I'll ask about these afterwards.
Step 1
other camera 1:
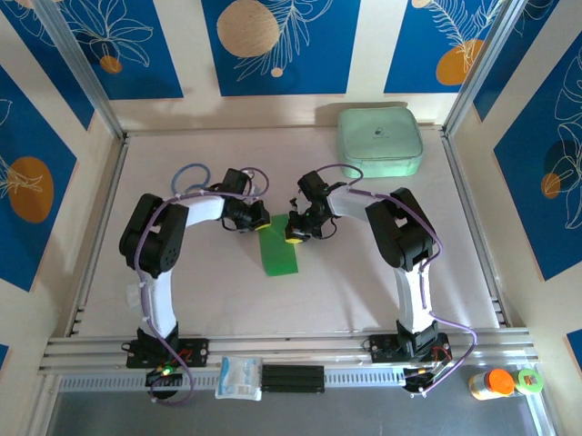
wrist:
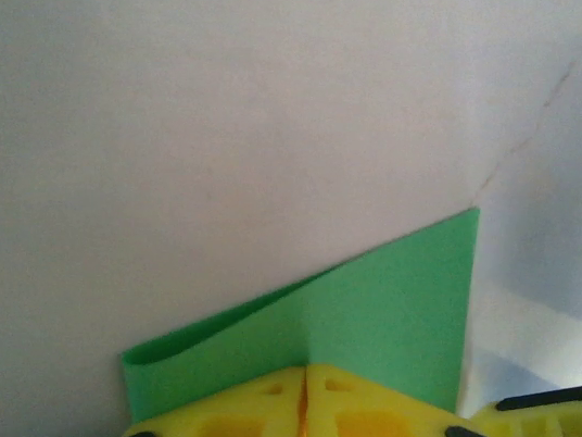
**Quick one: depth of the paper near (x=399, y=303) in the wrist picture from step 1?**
Seen from the camera, the paper near (x=399, y=303) in the wrist picture from step 1 lies at a depth of 0.106 metres.

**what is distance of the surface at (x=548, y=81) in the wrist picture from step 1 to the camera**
The surface at (x=548, y=81) in the wrist picture from step 1 lies at roughly 0.121 metres from the camera.

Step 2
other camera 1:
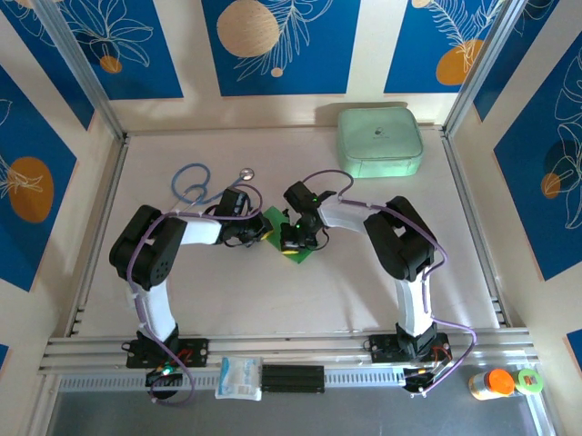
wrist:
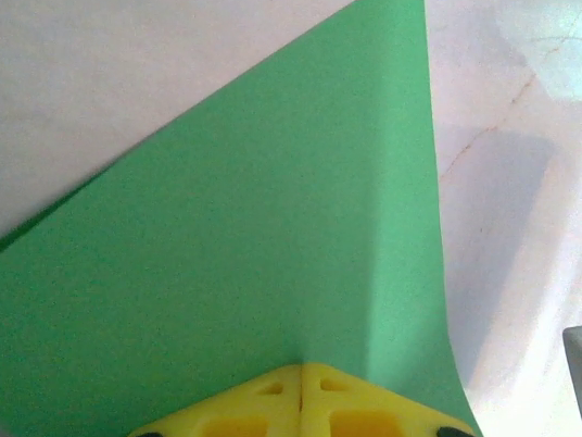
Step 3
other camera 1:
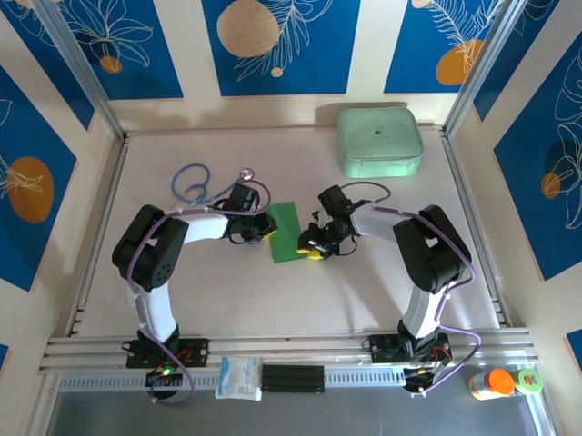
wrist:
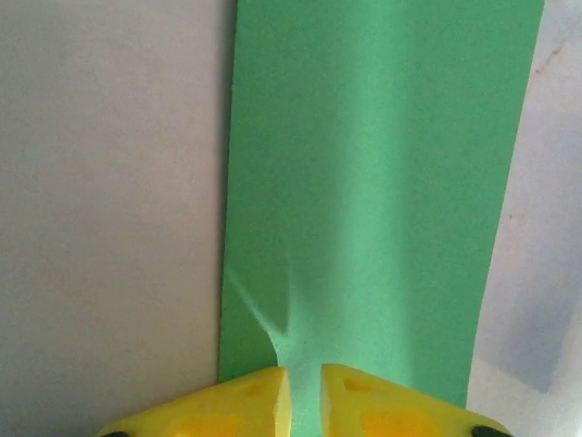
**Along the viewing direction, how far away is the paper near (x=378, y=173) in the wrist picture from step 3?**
The distance from the camera to the paper near (x=378, y=173) in the wrist picture from step 3 comes out to 0.092 metres.

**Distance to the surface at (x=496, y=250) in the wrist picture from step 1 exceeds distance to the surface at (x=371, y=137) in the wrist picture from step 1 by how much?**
From the viewpoint, the surface at (x=496, y=250) in the wrist picture from step 1 is farther than the surface at (x=371, y=137) in the wrist picture from step 1 by approximately 0.045 metres.

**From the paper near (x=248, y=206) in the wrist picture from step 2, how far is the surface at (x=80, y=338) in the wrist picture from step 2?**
A straight line from the paper near (x=248, y=206) in the wrist picture from step 2 to the surface at (x=80, y=338) in the wrist picture from step 2 would be 0.034 metres long.

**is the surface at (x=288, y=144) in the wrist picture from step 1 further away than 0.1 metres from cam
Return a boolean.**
False

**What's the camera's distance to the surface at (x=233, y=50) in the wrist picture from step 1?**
The picture puts the surface at (x=233, y=50) in the wrist picture from step 1 at a depth of 0.063 metres.

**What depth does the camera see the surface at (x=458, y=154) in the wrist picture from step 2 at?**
Seen from the camera, the surface at (x=458, y=154) in the wrist picture from step 2 lies at a depth of 0.119 metres.

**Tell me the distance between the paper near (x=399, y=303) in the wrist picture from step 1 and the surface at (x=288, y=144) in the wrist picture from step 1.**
The vector from the paper near (x=399, y=303) in the wrist picture from step 1 to the surface at (x=288, y=144) in the wrist picture from step 1 has a length of 0.055 metres.

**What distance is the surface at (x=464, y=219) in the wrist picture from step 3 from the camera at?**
Relative to the camera, the surface at (x=464, y=219) in the wrist picture from step 3 sits at a depth of 0.119 metres.

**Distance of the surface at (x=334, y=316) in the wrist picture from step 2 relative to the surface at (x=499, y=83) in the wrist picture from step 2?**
Between the surface at (x=499, y=83) in the wrist picture from step 2 and the surface at (x=334, y=316) in the wrist picture from step 2, the distance is 0.084 metres.

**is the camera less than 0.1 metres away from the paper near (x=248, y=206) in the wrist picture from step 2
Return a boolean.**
True

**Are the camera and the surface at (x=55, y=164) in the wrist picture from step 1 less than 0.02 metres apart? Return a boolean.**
False

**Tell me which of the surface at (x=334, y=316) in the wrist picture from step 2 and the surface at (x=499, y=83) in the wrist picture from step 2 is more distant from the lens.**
Depth comparison of the surface at (x=334, y=316) in the wrist picture from step 2 and the surface at (x=499, y=83) in the wrist picture from step 2: the farther is the surface at (x=499, y=83) in the wrist picture from step 2.

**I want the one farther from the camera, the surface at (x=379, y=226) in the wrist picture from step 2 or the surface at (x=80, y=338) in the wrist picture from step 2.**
In terms of distance to the camera, between the surface at (x=379, y=226) in the wrist picture from step 2 and the surface at (x=80, y=338) in the wrist picture from step 2 the larger belongs to the surface at (x=379, y=226) in the wrist picture from step 2.

